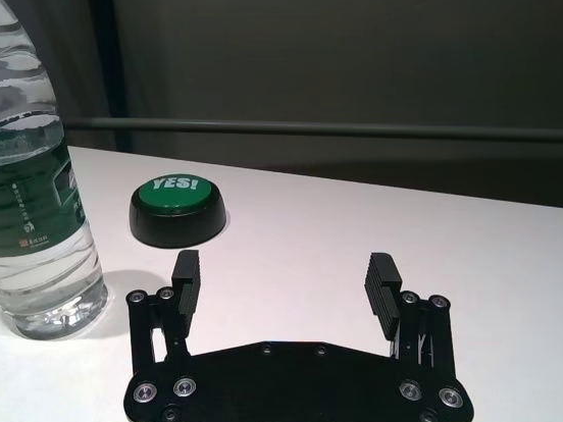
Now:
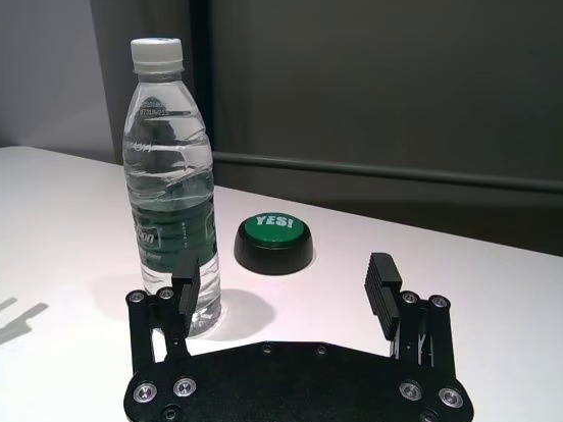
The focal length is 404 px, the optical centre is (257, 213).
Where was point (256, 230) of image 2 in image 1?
[152, 196]
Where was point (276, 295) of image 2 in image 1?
hidden
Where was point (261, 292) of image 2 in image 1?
[162, 270]
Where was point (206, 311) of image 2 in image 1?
[81, 300]
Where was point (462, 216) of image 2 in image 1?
[395, 171]
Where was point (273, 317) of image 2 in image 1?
hidden
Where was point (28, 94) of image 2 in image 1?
out of view
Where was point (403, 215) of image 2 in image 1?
[337, 175]
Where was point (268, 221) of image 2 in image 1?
[167, 184]
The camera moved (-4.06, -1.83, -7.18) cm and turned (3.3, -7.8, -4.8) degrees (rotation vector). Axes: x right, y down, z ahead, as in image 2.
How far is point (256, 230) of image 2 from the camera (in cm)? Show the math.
Same point in image 1: (152, 196)
Lens distortion: small
With the camera's turn undone = (152, 196) rotated by (-3.3, 7.8, 4.8) degrees = (210, 213)
Parallax in x = 210 - 256 = -46 px
Pixels from centre = 210 - 257 = -47 px
Depth = (focal length · move right - pixels from centre · move ahead) / parallax = (404 · (-4.06) - (-47) · (-7.18)) / (-46) = (-1640.24 - 337.46) / (-46) = -1977.7 / (-46) = 43.0 cm
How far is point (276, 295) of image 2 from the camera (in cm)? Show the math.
Same point in image 1: hidden, so can't triangulate
Depth ≈ 39.1 cm
